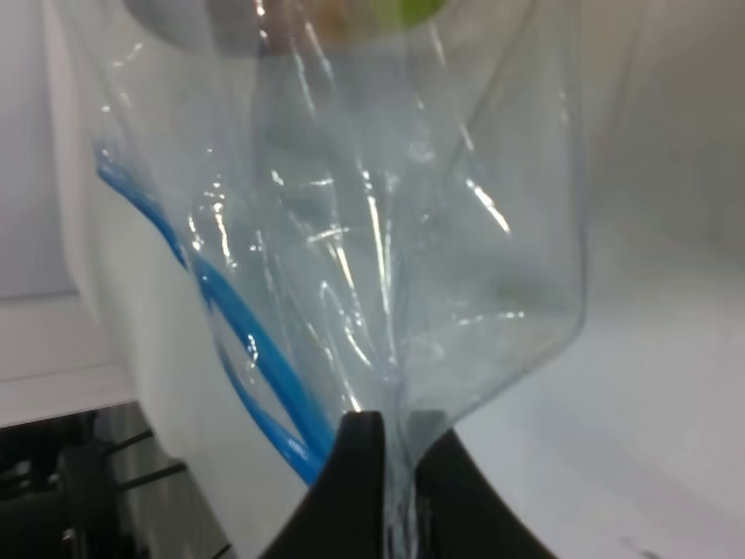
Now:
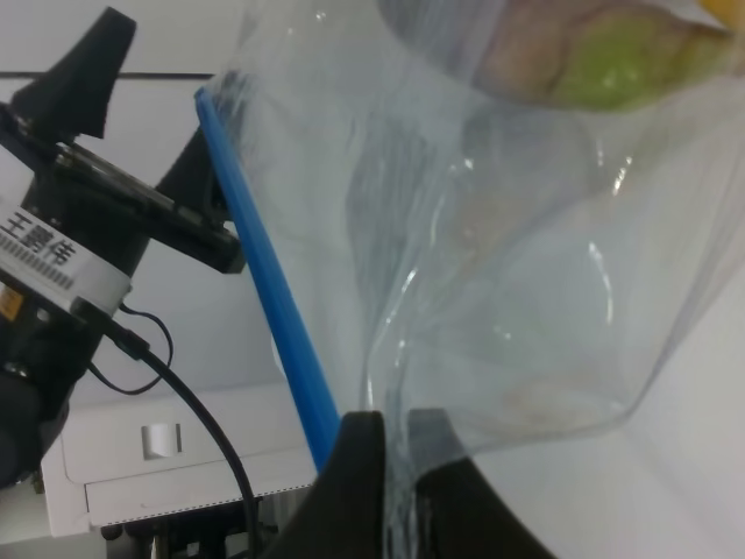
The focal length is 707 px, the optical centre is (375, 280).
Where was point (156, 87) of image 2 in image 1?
out of view
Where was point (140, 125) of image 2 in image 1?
out of view
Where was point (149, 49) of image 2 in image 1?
out of view
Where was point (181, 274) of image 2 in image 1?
out of view
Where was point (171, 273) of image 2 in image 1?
out of view
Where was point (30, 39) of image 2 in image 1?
out of view
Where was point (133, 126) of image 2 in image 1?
out of view
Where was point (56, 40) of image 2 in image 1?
out of view
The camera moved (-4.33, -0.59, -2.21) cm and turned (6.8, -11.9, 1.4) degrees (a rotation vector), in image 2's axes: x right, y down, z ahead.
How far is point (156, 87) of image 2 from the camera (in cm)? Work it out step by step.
Same point in image 1: out of view, so can't triangulate
Depth: about 57.2 cm
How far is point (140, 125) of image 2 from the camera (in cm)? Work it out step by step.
Same point in image 1: out of view, so can't triangulate
Depth: about 59.2 cm
